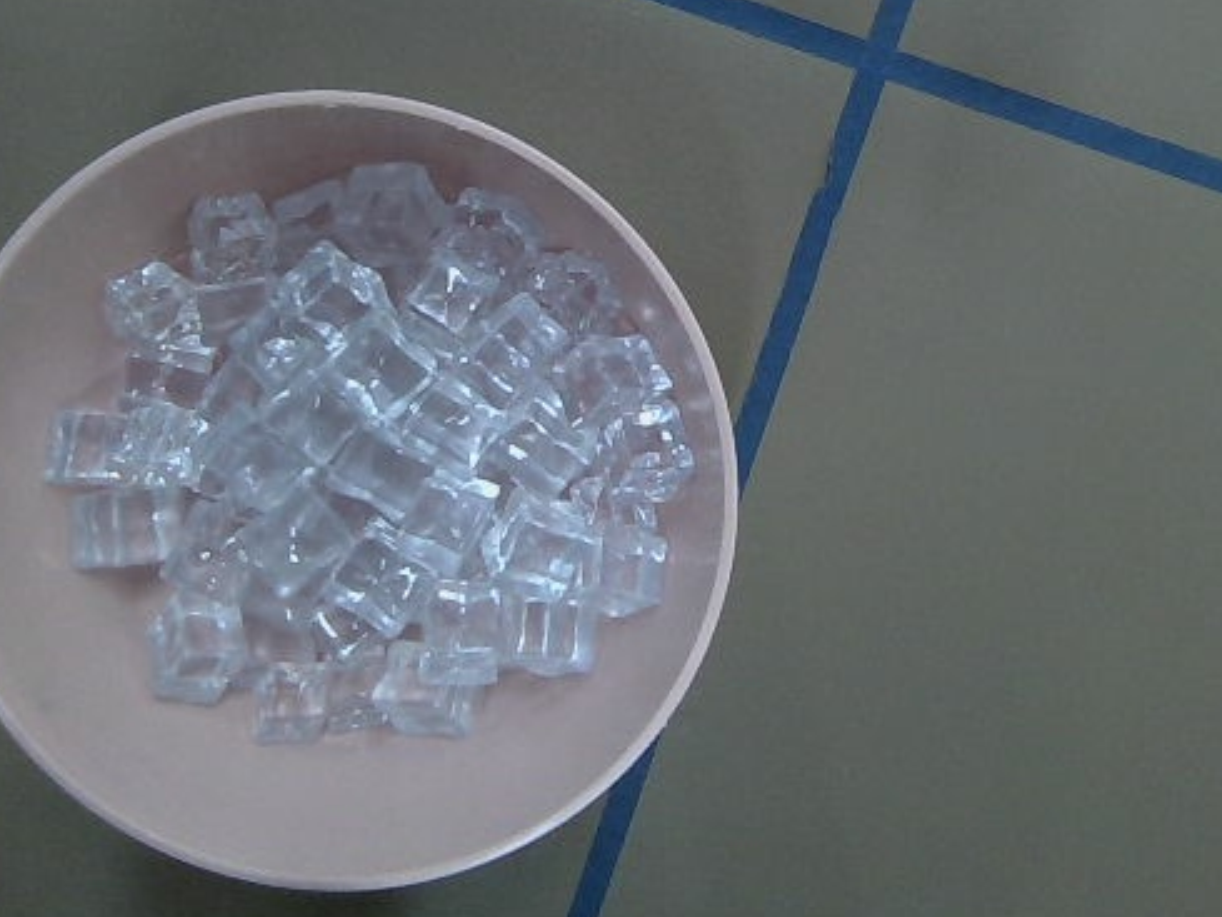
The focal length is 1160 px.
> Does the ice at <126, 528> measure wider than 40 mm across? Format: JSON
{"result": false}
> From the camera, how far is the pink bowl? [millimetres] Format: JSON
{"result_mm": 325}
